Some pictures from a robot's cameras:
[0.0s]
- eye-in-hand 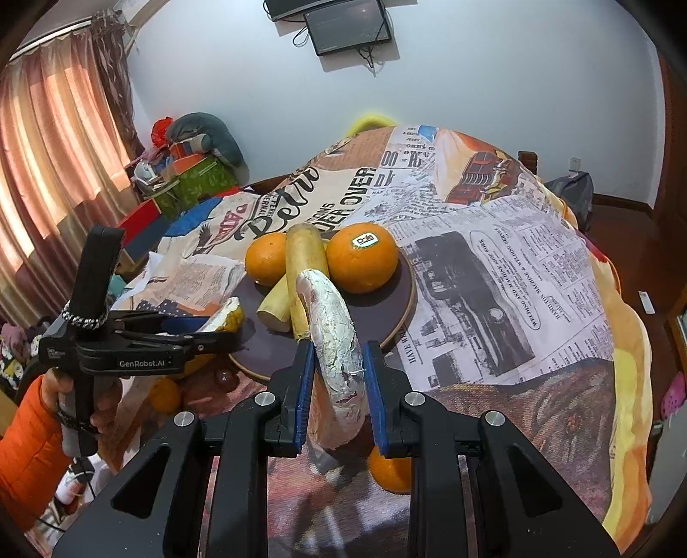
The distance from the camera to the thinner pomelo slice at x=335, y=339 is 4.5 inches.
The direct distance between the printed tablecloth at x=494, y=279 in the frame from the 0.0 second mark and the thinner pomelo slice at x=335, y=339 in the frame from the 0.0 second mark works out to 7.4 inches.
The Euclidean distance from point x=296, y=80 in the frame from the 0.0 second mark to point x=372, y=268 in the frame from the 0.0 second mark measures 58.4 inches.
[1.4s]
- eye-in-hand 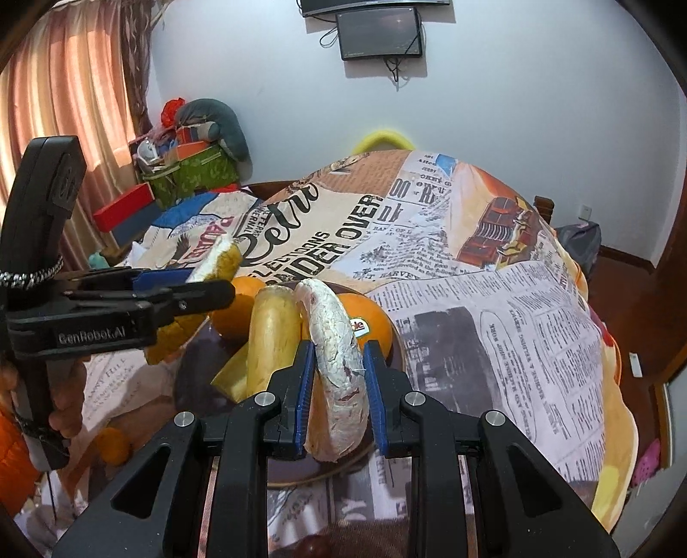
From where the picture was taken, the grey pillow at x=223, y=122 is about 50.5 inches away.
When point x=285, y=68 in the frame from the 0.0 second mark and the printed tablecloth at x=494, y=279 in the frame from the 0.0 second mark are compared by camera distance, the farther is point x=285, y=68 in the frame from the 0.0 second mark.
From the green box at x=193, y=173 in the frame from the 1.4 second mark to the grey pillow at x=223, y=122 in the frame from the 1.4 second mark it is 14.5 inches.
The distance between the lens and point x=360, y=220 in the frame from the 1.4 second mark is 17.0 inches.
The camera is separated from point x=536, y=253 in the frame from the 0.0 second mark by 9.1 inches.
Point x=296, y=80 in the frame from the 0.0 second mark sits 45.2 inches from the camera.
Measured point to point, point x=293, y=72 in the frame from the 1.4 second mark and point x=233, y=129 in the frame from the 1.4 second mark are 20.0 inches apart.
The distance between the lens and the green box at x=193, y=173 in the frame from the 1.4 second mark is 50.3 inches.
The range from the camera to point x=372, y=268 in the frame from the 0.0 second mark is 8.5 inches.
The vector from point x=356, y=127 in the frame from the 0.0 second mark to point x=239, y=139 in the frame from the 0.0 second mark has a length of 30.6 inches.
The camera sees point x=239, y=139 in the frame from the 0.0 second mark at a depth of 58.4 inches.
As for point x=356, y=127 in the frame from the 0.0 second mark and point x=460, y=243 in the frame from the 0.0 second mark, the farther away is point x=356, y=127 in the frame from the 0.0 second mark.
